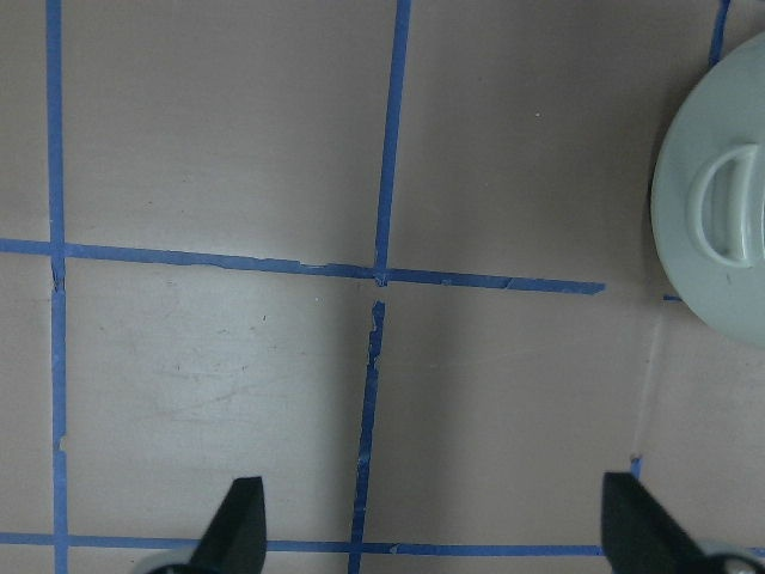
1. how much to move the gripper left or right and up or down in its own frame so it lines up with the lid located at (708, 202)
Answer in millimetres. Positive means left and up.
-183, 90
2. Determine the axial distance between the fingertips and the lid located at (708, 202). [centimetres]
19.0
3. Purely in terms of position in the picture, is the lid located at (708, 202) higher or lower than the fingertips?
higher
